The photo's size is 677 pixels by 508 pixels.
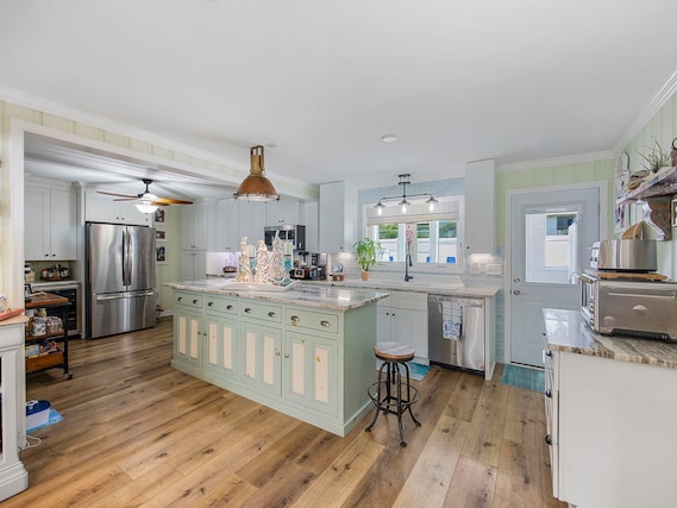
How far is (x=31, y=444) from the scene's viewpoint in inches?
89.9

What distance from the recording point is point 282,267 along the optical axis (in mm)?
3270

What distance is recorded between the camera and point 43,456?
218 centimetres

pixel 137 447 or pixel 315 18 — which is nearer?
pixel 315 18

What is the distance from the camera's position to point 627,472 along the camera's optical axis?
1.49 metres

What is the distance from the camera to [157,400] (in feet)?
9.76

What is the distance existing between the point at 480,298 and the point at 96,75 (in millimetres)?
3752

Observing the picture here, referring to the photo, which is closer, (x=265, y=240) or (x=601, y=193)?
(x=601, y=193)

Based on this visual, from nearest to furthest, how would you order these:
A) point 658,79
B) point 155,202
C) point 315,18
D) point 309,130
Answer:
point 315,18 → point 658,79 → point 309,130 → point 155,202

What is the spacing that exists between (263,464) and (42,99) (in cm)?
301

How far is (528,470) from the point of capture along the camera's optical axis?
6.59 ft

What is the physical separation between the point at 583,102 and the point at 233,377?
376 cm

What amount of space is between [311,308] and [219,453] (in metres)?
1.18

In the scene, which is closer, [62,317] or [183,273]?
[62,317]

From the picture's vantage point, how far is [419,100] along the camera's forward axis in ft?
7.51

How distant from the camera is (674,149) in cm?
165

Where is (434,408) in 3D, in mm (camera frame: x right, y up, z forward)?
(863, -1383, 2805)

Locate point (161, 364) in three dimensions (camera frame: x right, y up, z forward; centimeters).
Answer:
(-217, -136, 391)

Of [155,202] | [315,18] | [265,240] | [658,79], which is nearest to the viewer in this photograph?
[315,18]

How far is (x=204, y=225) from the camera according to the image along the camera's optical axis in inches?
258

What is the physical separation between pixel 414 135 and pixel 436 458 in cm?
265

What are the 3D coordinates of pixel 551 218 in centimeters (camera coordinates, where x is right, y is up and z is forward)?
(249, 42, 364)

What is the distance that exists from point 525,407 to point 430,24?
306 cm
